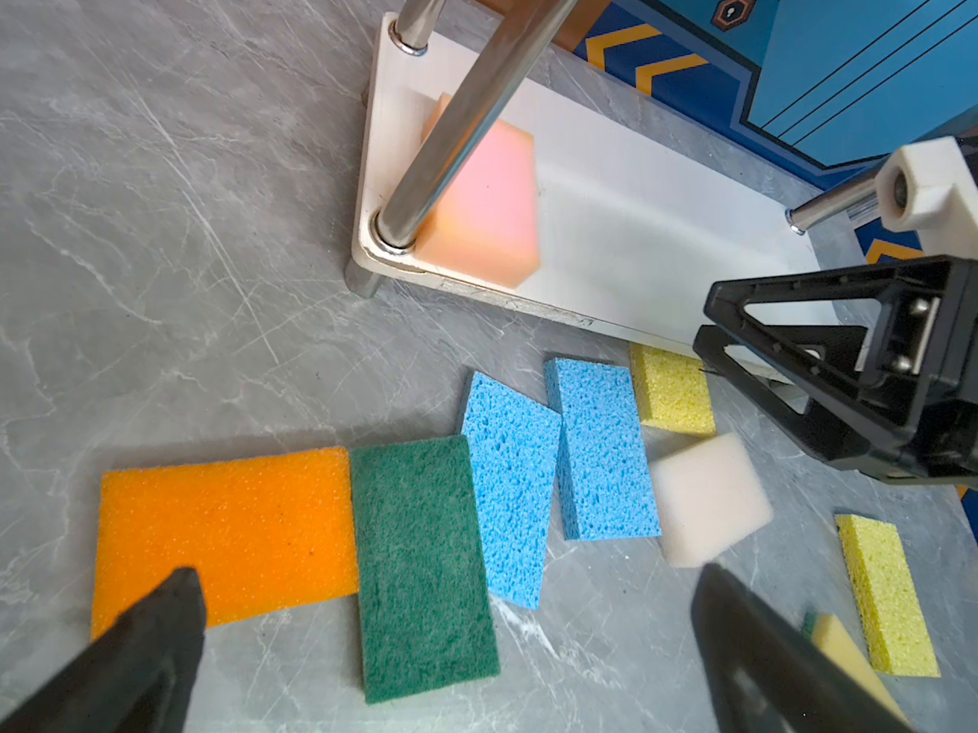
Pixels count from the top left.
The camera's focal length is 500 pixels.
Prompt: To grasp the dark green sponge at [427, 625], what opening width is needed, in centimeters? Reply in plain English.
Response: It's about 6.7cm across.

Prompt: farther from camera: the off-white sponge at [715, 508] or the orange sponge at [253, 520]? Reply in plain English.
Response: That's the off-white sponge.

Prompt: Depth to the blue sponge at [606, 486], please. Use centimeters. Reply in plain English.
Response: Somewhere near 36.0cm.

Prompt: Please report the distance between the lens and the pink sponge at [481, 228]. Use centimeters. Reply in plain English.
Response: Its depth is about 28.7cm.

